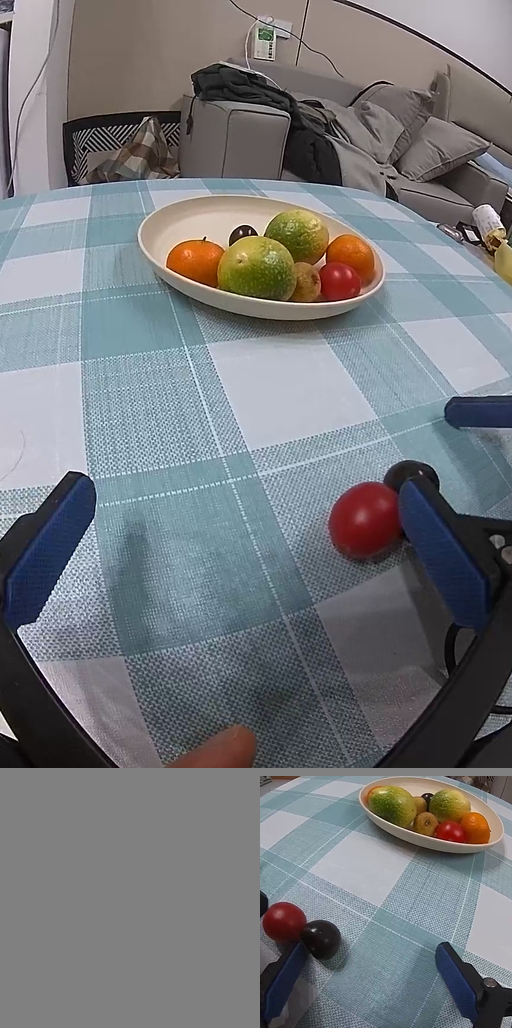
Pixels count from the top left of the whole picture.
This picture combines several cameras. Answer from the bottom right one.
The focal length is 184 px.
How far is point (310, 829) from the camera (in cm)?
19.5
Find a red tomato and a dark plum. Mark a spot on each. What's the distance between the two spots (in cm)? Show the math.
Red tomato: pixel (284, 921), depth ≈ 10.0 cm
Dark plum: pixel (321, 939), depth ≈ 9.9 cm
Difference in the image plane ≈ 2.6 cm
Depth difference = 10.0 − 9.9 = 0.1 cm
Total distance = √(difference in the image plane² + depth difference²) = √(2.6² + 0.1²) = 2.6 cm
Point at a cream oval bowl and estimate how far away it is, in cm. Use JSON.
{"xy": [497, 837], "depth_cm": 16.0}
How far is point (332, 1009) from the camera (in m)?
0.091
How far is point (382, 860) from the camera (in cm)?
16.2
